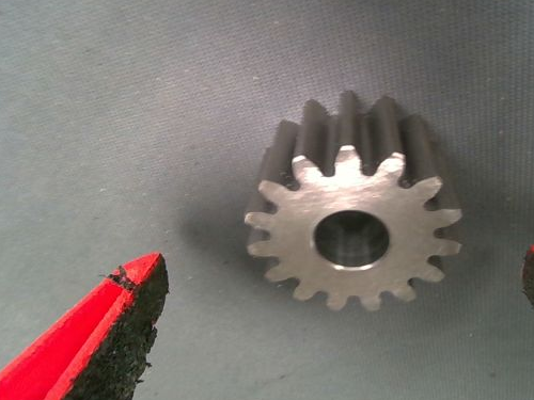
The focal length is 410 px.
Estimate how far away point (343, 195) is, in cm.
7.5
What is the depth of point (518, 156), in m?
0.097
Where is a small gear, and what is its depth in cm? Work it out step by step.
Pixel: (350, 238)
Edges: (251, 201), (454, 201)
Apparent size = 454 - 251 = 203 px
Physical size ≈ 4.0 cm
Depth = focal length · physical size / apparent size = 410 · 4.0 / 203 = 8.1 cm
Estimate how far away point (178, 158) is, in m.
0.104
